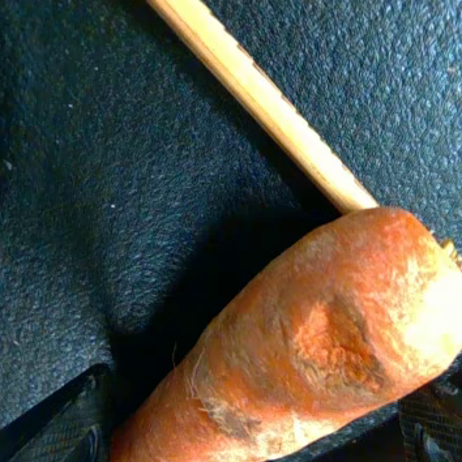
Along the line the hand is pointing, how far ahead of the fingertips does the wooden chopstick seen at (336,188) lie?
0.010m.
Does the hand's line of travel pass the wooden chopstick at a distance of 0.03m or less? True or false?
False.
In order to align with the orange carrot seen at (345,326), should the arm translate left or right?
Right.
